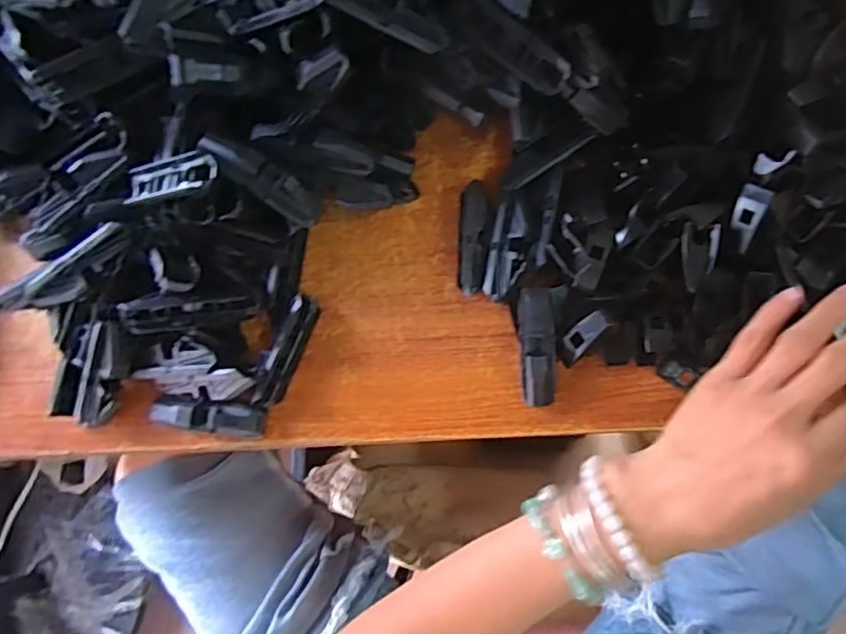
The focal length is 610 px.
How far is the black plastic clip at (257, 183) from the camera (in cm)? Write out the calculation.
Edge pixels: (206, 136), (318, 220)
Real size ≈ 8.0 cm
Size in the image = √((318 - 206)² + (220 - 136)²) = 140 px
Distance = focal length · real size / size in the image = 610 · 8.0 / 140 = 34.9 cm
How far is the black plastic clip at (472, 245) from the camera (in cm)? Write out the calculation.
Edge pixels: (478, 181), (469, 295)
Real size ≈ 7.4 cm
Size in the image = √((478 - 469)² + (295 - 181)²) = 114 px
Distance = focal length · real size / size in the image = 610 · 7.4 / 114 = 39.6 cm
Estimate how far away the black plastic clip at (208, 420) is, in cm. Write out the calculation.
Edge pixels: (151, 407), (264, 424)
Real size ≈ 7.3 cm
Size in the image = √((264 - 151)² + (424 - 407)²) = 114 px
Distance = focal length · real size / size in the image = 610 · 7.3 / 114 = 39.1 cm
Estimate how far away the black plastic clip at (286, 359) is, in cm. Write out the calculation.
Edge pixels: (308, 296), (257, 405)
Real size ≈ 7.7 cm
Size in the image = √((308 - 257)² + (405 - 296)²) = 120 px
Distance = focal length · real size / size in the image = 610 · 7.7 / 120 = 39.1 cm
